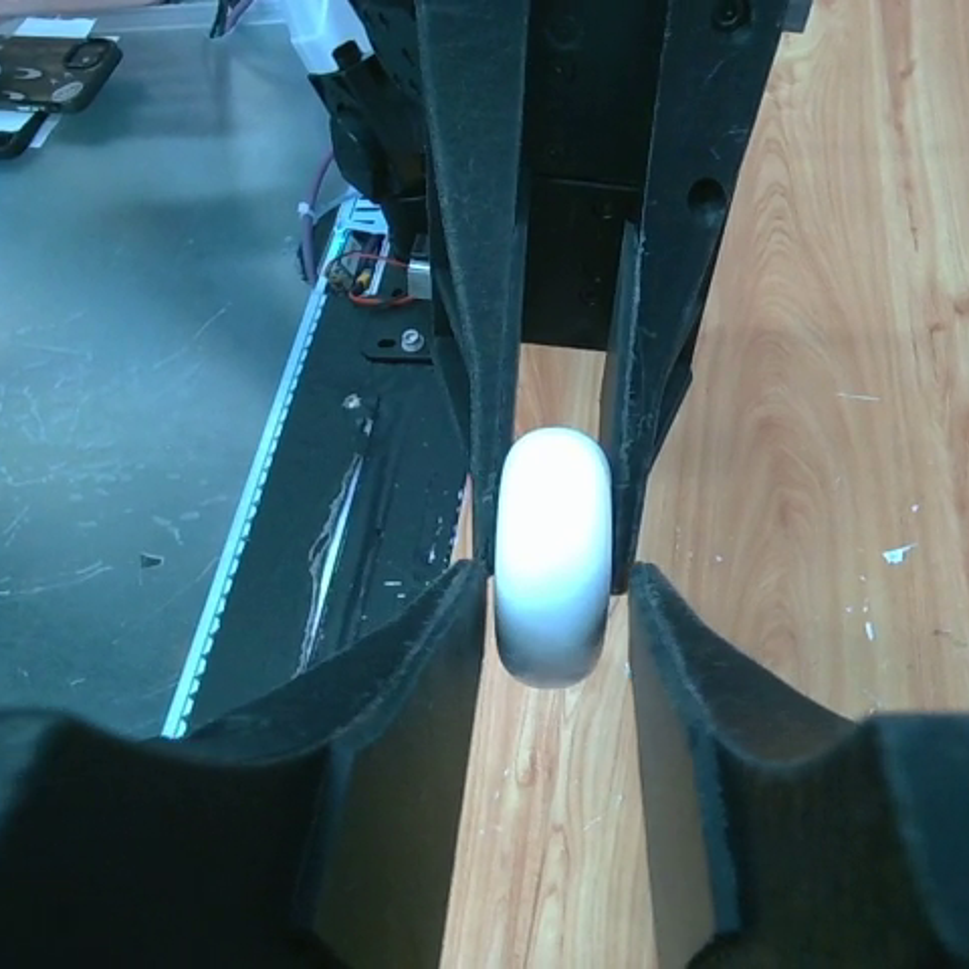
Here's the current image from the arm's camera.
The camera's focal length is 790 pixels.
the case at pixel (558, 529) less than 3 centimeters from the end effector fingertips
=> Yes.
